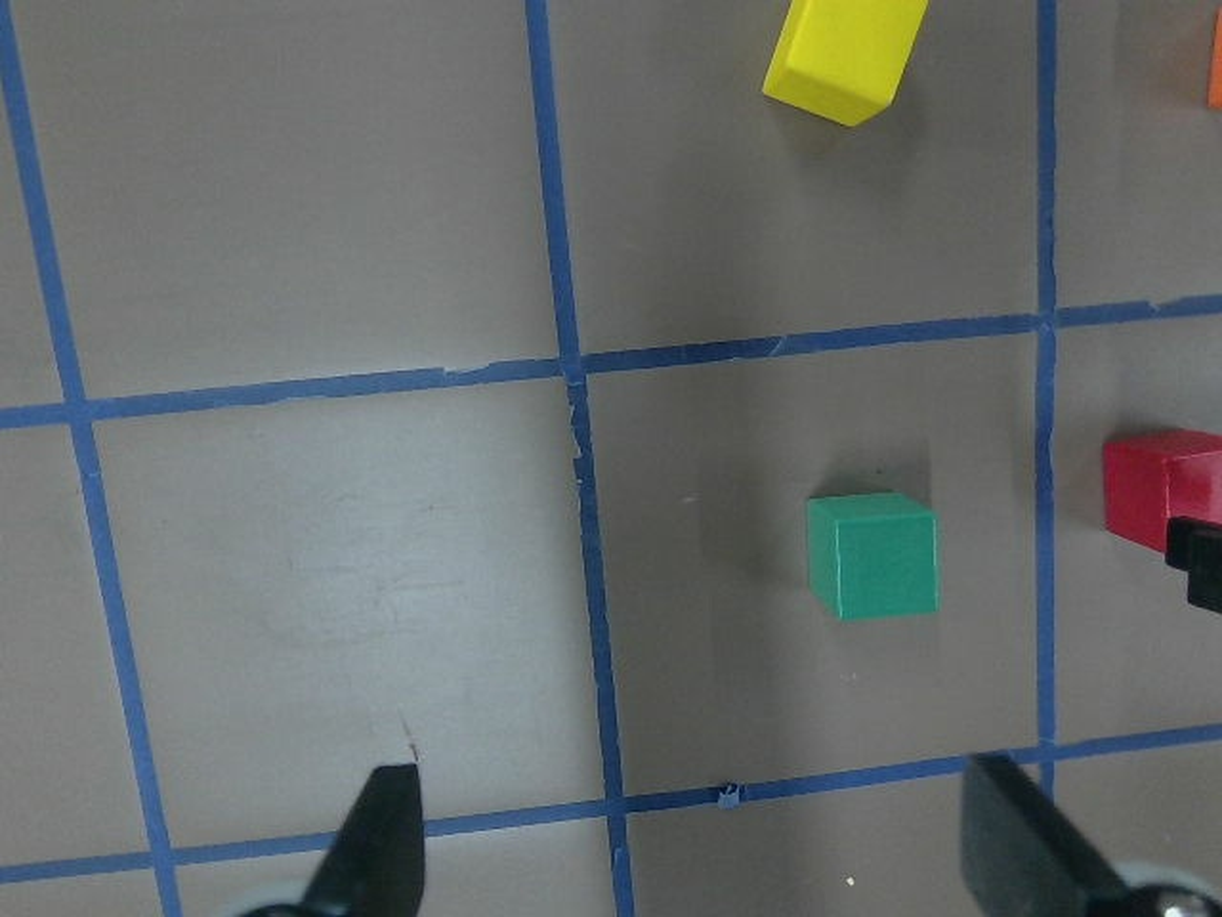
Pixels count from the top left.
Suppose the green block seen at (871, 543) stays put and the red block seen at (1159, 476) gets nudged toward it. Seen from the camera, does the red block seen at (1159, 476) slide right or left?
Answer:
Left
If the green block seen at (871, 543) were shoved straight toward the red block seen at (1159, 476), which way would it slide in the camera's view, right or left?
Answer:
Right
